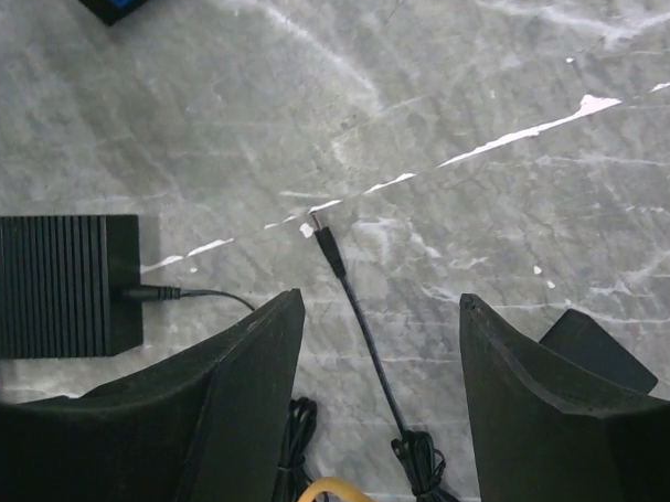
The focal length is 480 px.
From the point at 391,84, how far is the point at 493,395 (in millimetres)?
190

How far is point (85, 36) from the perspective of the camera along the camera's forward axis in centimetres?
25.3

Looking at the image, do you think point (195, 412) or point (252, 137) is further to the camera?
point (252, 137)

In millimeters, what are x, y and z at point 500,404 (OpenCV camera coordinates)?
(30, 27, 83)

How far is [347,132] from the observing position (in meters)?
0.24

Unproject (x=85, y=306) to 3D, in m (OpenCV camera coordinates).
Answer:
(-0.112, 0.025, 0.233)

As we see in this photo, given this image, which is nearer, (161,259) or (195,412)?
(195,412)

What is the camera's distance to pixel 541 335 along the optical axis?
0.796 ft

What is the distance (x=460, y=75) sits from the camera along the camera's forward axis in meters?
0.24

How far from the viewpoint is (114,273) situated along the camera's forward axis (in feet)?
0.76

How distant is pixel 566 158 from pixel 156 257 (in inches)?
8.57

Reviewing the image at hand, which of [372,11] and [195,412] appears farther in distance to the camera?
[372,11]

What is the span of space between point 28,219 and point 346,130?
0.15m

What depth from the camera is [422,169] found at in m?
0.24

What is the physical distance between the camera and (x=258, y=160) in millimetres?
249

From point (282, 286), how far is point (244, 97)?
0.10 meters

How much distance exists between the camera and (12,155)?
0.26 m

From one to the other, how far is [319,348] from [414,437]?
0.07 m

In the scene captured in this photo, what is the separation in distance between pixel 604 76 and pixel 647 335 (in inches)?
5.51

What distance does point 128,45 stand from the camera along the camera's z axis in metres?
0.25

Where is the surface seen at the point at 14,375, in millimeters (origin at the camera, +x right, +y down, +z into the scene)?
(-161, 63, 265)
